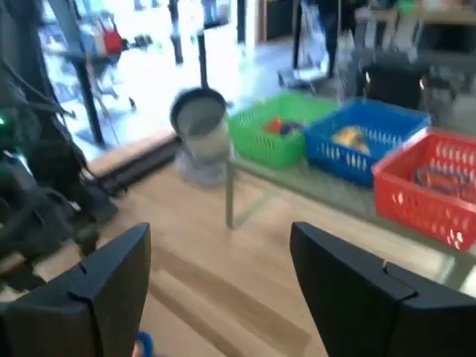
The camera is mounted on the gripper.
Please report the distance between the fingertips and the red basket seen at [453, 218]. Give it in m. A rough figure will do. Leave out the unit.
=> 0.30
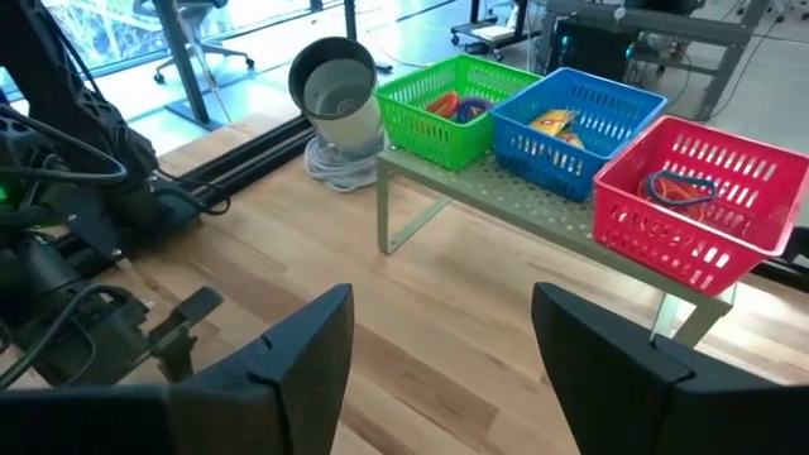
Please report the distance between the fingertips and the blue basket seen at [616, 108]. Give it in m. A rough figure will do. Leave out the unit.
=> 0.40
